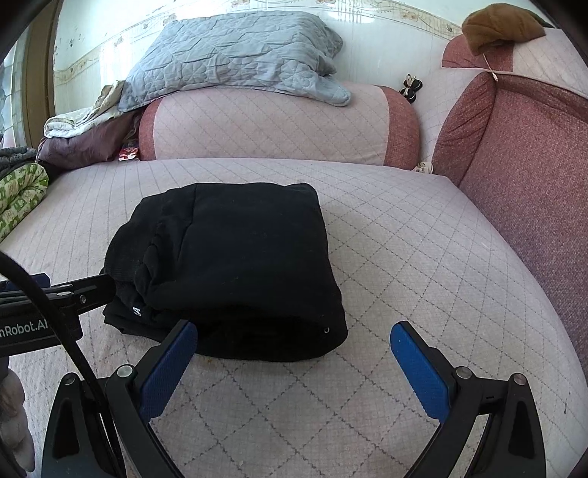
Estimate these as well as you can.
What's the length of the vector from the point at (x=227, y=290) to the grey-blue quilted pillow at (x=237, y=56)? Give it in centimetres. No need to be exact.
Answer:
The real-world distance between the point at (x=227, y=290) and the grey-blue quilted pillow at (x=237, y=56) is approximately 57 centimetres.
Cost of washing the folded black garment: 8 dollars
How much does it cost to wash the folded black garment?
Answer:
Washing the folded black garment costs 8 dollars.
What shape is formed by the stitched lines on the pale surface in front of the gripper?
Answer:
Diamonds
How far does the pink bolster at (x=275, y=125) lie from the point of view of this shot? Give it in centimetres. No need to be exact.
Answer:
In camera coordinates, the pink bolster at (x=275, y=125) has a depth of 52 centimetres.
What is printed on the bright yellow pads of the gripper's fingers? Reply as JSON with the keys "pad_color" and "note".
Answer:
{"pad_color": "blue", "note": "The pads are blue, not yellow, and no print can be seen on them."}
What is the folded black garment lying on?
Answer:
A pale quilted bed or sofa surface
